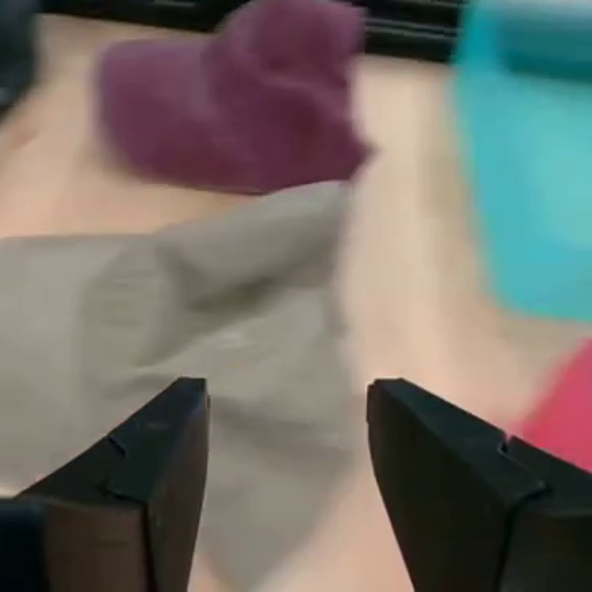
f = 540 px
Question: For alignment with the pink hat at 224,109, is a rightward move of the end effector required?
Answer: no

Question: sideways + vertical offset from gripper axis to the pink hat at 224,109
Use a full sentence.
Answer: Aligning the claw with the pink hat at 224,109 in the end effector's frame takes 0.8 in left and 2.0 in up.

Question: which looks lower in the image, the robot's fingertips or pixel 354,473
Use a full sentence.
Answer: In the image, pixel 354,473 appears lower than the robot's fingertips.

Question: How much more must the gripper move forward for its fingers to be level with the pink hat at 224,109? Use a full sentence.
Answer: The fingertips would draw level with the pink hat at 224,109 after a forward move of 9.7 in.

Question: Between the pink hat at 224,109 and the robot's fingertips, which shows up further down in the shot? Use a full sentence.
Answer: In the shot, the robot's fingertips appear further down.

